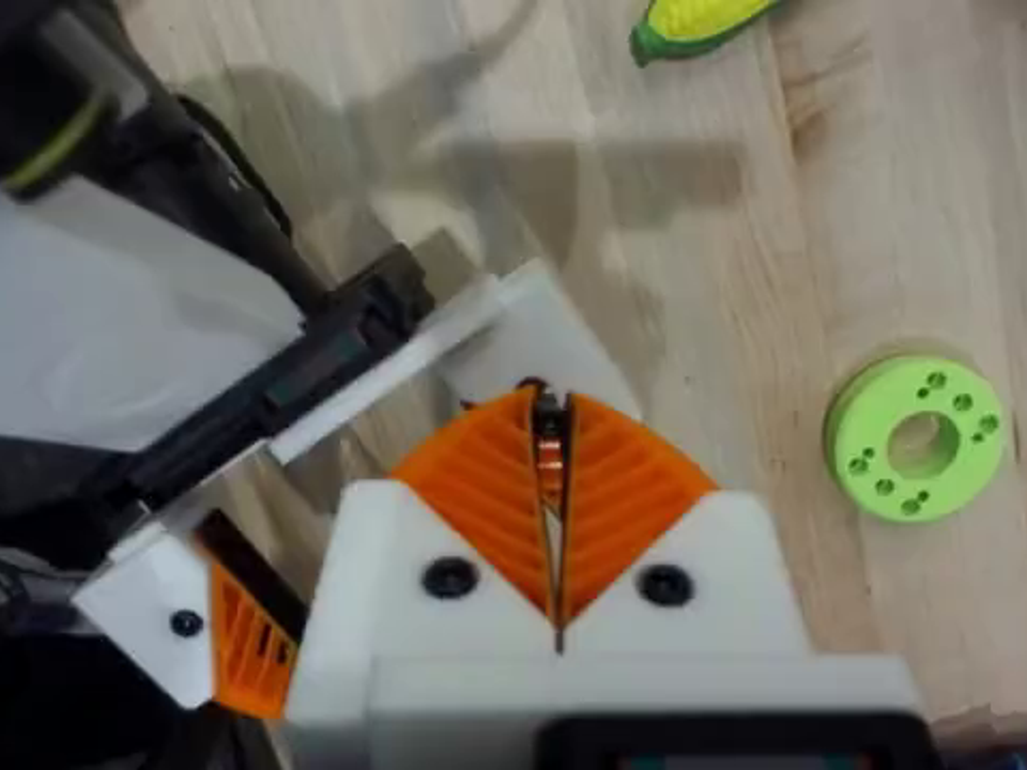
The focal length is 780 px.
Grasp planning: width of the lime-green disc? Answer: 8.7 centimetres.
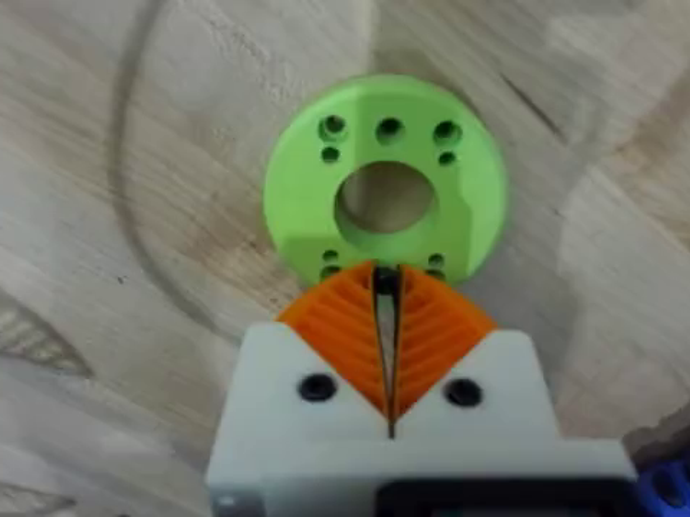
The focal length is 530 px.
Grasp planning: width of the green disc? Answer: 8.3 centimetres.
